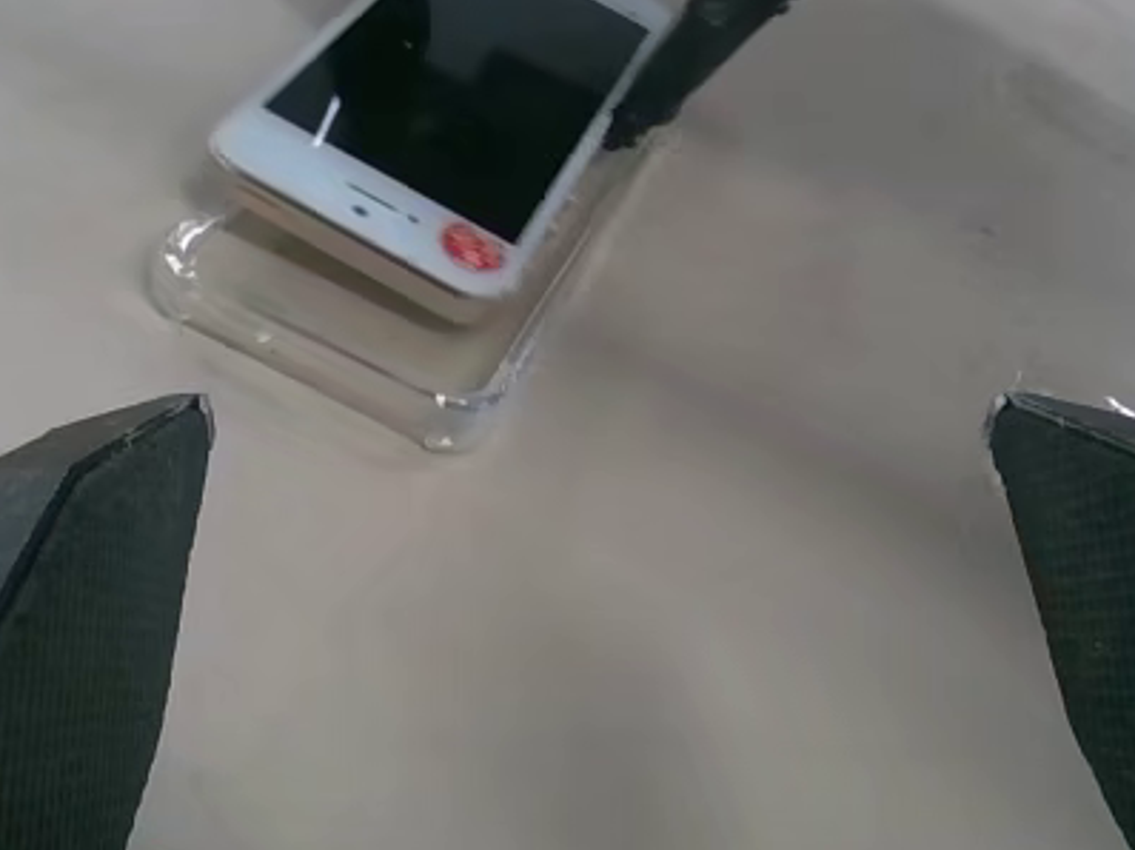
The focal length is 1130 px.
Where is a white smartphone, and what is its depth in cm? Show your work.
Pixel: (426, 141)
Endpoints: (322, 32), (579, 175)
Span in the image = sqrt((579 - 322)**2 + (175 - 32)**2) = 294 px
Physical span ~ 5.6 cm
Depth = focal length * physical span / span in the image = 1130 * 5.6 / 294 = 21.5 cm
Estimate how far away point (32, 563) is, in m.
0.066
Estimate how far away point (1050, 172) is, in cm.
28.1
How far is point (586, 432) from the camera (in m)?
0.178
